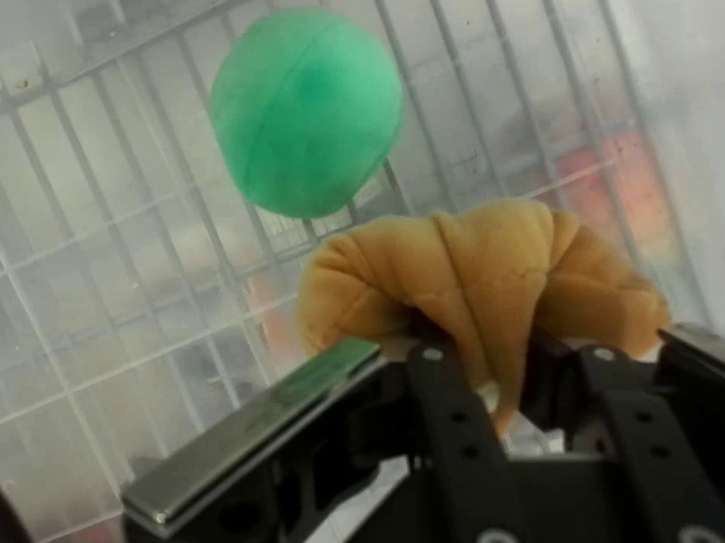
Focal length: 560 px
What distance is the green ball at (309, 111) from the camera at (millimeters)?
185 millimeters
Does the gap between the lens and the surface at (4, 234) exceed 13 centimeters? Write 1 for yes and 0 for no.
1
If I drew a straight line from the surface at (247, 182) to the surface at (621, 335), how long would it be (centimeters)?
13 centimeters
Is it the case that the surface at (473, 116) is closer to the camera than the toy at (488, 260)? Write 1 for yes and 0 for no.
0
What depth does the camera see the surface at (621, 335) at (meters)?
0.14 meters
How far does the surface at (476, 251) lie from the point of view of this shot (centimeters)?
15 centimeters
